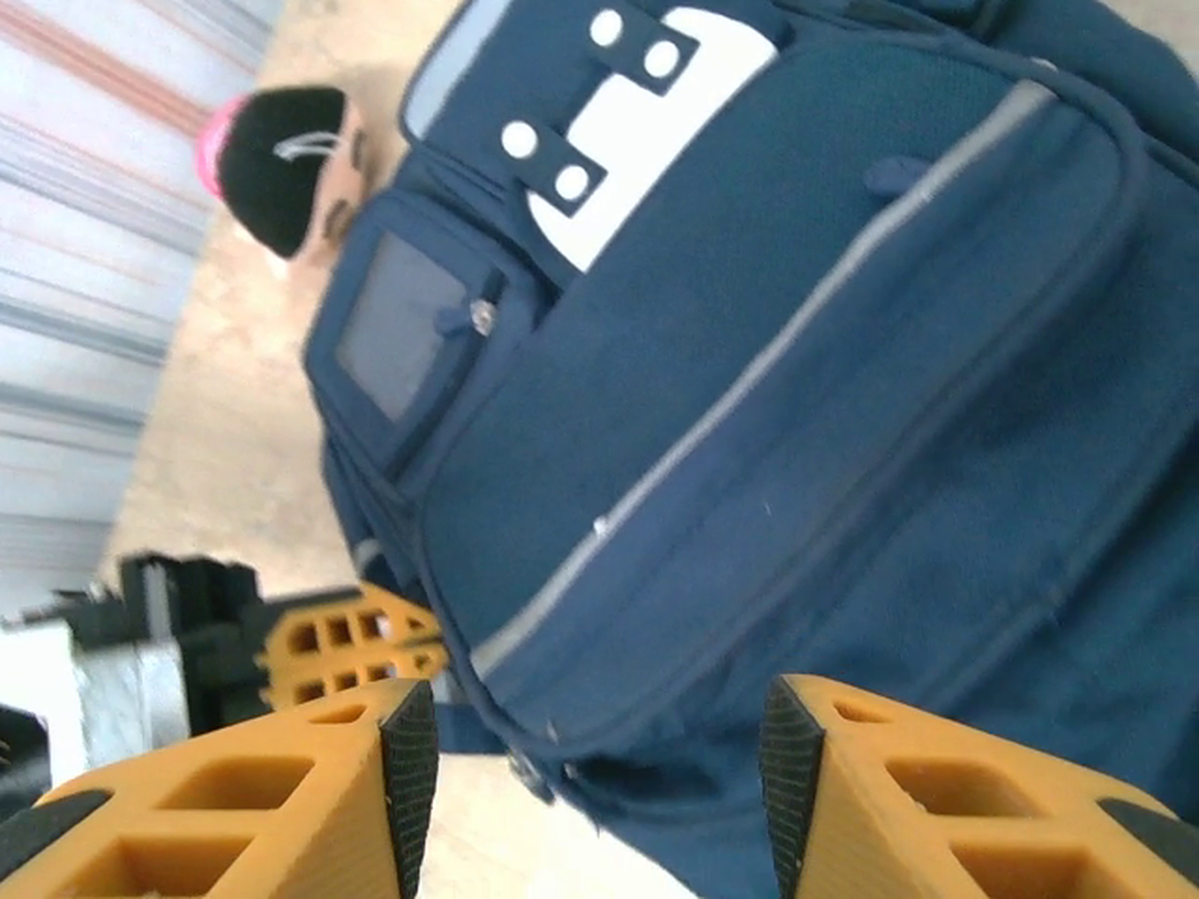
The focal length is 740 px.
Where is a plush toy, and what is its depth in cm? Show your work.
Position in the image: (281, 150)
Opposite edges: (272, 89), (299, 261)
Size in pixels = sqrt((299 - 272)^2 + (261 - 89)^2) = 174 px
Actual size ≈ 11.0 cm
Depth = focal length * actual size / size in pixels = 740 * 11.0 / 174 = 46.8 cm
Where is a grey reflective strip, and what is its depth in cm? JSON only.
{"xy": [1031, 94], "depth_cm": 18.3}
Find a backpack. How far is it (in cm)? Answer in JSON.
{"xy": [752, 347], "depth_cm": 22.4}
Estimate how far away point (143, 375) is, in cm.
68.6
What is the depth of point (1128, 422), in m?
0.173
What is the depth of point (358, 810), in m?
0.067
